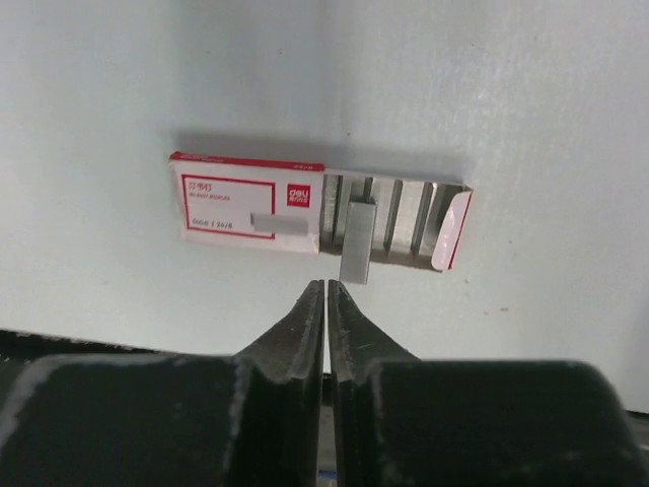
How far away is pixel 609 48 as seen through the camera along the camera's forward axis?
14.2cm

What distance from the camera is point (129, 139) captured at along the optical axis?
17.9cm

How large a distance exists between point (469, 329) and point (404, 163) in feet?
0.303

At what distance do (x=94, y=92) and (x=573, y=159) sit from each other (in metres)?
0.205

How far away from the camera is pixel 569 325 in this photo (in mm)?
193

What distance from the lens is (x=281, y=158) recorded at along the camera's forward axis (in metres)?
0.173

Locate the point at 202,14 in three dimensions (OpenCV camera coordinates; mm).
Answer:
(-50, -90, 153)

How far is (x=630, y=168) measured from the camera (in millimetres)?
159

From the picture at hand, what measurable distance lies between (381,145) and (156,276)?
0.443ft

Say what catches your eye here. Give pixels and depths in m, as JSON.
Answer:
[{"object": "pink-and-white box", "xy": [248, 207], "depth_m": 0.173}]

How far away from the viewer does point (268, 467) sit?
0.138 ft

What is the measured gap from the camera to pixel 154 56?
0.531ft

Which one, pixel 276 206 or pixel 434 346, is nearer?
pixel 276 206

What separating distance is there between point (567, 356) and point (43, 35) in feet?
0.934

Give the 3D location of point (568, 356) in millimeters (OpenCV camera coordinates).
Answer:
(123, 57, 202)

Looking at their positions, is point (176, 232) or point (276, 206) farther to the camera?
point (176, 232)

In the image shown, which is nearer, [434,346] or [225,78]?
[225,78]

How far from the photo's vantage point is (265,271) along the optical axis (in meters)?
0.200
